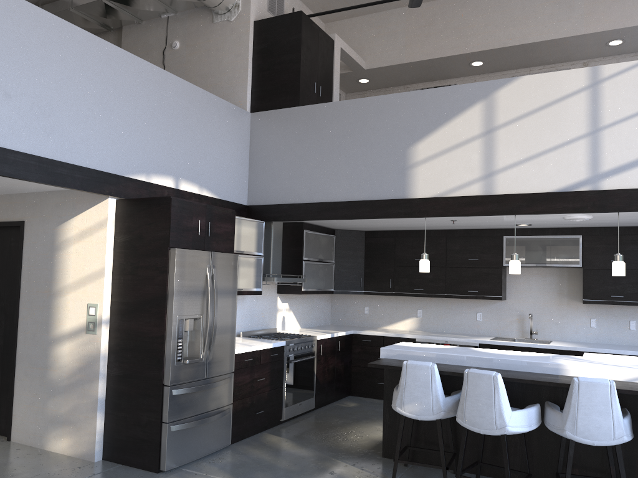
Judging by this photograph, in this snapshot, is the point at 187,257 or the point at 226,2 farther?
the point at 226,2

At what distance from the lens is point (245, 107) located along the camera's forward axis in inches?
257

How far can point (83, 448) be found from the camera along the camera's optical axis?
4.60m

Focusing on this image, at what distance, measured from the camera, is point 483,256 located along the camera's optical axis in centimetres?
712

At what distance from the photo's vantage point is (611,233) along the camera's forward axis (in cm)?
646

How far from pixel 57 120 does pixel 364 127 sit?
2.97 metres

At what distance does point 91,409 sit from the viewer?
15.0ft

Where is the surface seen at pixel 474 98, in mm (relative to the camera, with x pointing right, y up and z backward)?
(1494, 1432, -5310)

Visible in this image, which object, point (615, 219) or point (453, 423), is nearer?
point (453, 423)

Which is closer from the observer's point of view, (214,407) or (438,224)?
(214,407)

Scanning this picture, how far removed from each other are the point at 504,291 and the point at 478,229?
0.88 metres

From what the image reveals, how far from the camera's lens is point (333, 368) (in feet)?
22.9

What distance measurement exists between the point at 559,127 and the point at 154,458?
14.5ft

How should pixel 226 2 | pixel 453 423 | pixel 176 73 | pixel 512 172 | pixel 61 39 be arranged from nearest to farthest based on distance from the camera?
pixel 61 39
pixel 453 423
pixel 512 172
pixel 226 2
pixel 176 73

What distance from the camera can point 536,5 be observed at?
693 cm

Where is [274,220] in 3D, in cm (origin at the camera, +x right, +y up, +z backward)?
(-50, 30, -623)

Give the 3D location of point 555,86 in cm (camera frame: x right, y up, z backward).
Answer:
(213, 146, -498)

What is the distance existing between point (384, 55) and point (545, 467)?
18.8ft

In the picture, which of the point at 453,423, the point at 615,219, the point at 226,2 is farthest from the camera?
the point at 226,2

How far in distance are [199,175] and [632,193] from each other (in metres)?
4.01

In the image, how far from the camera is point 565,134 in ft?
16.1

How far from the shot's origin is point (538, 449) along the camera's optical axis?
4.31 metres

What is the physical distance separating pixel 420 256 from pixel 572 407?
3906 mm
